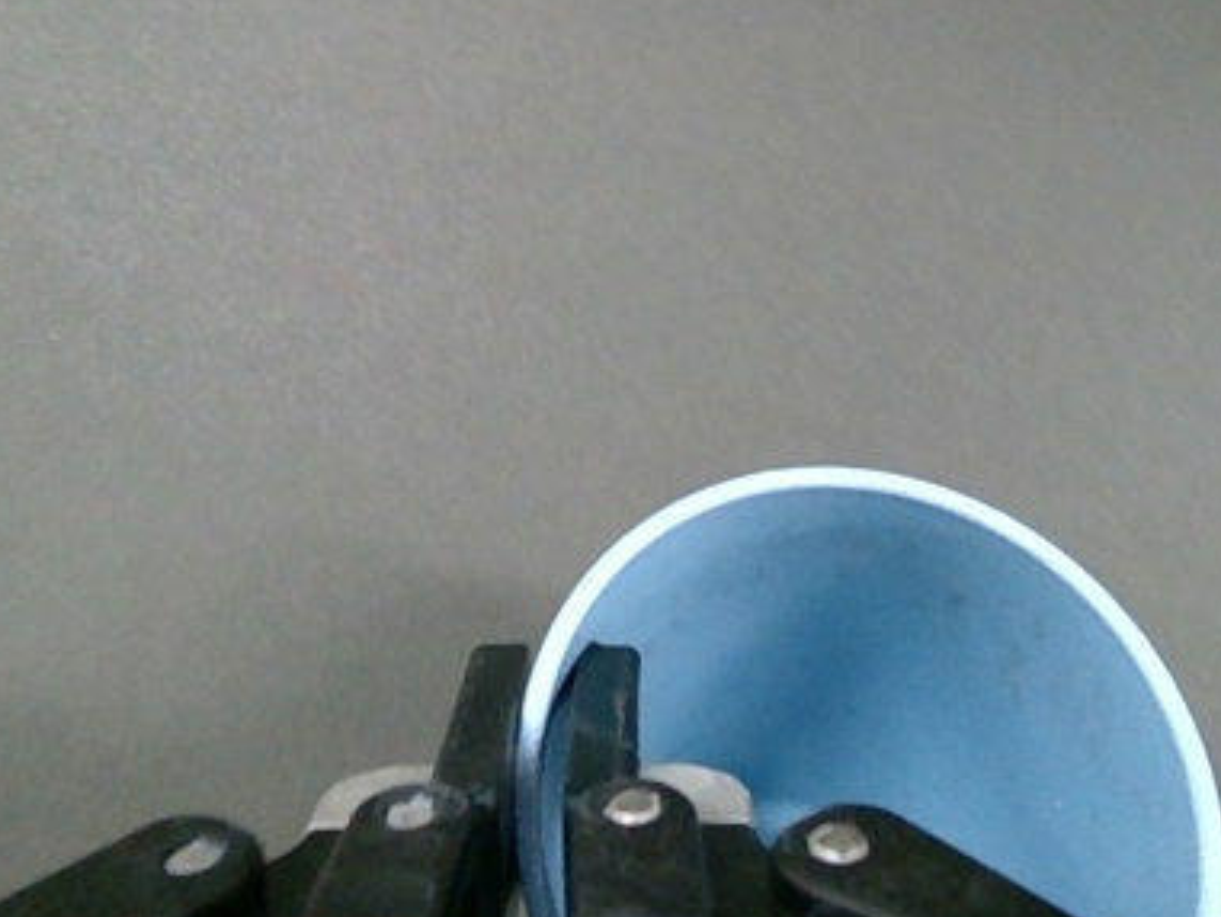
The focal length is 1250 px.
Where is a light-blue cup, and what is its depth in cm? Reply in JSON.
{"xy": [857, 636], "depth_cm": 18.5}
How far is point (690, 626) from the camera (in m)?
0.182
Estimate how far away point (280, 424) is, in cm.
27.0
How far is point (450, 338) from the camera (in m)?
0.274
